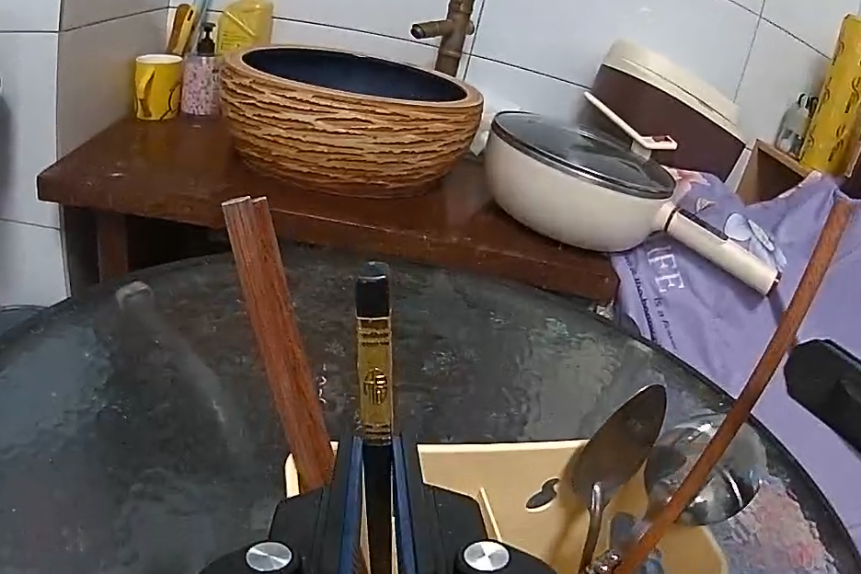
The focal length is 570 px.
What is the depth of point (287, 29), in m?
0.968
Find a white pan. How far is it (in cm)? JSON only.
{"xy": [562, 179], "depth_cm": 66.8}
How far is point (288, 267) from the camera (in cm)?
56.7
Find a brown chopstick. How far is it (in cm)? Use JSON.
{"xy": [659, 520], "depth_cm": 17.2}
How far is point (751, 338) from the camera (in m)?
0.652
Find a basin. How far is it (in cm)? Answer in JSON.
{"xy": [332, 121], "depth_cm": 64.2}
